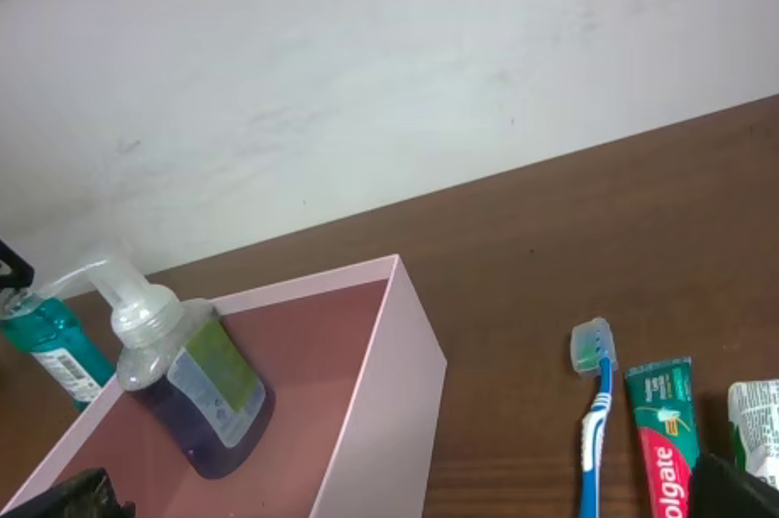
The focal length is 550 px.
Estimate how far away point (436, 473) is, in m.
0.310
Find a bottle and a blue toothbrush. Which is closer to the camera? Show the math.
Bottle: pixel (36, 320), depth: about 41.8 cm
Blue toothbrush: pixel (593, 354), depth: about 32.0 cm
Comparison: 32.0 < 41.8
Answer: blue toothbrush
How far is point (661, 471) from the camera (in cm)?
24.0
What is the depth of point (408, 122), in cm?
59.8
